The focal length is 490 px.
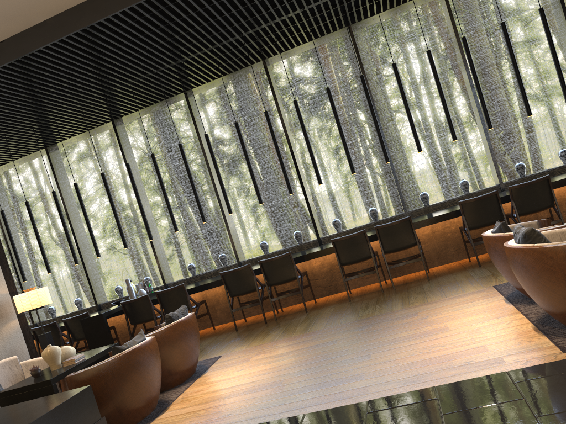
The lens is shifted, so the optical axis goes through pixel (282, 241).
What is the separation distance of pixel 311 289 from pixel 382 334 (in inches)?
103

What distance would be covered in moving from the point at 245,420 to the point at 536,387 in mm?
1781

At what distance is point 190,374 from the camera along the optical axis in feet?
15.9

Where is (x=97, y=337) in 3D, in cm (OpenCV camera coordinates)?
(-259, 134, 680)

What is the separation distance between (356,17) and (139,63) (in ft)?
11.1

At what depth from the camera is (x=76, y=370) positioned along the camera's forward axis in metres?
4.40

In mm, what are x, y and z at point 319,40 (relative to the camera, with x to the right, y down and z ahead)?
(606, -3319, 8073)

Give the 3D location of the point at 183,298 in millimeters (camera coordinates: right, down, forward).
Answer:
(-1387, 812, 6841)

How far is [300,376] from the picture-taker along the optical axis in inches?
151

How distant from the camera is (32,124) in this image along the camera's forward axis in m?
7.93

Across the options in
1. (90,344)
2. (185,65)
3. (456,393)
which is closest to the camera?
(456,393)

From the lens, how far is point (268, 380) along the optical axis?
3985 mm

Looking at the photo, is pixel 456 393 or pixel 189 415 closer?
pixel 456 393

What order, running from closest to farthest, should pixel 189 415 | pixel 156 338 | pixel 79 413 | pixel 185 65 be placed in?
pixel 79 413 → pixel 189 415 → pixel 156 338 → pixel 185 65

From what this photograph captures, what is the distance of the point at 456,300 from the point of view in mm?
4646

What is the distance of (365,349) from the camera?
4.01m

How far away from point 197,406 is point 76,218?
6614 millimetres

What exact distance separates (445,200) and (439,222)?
1640 mm

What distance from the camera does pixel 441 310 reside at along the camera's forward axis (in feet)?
14.6

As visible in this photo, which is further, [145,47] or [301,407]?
[145,47]

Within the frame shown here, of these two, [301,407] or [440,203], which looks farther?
[440,203]

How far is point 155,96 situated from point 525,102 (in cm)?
582

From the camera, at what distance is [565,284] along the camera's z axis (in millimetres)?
2888
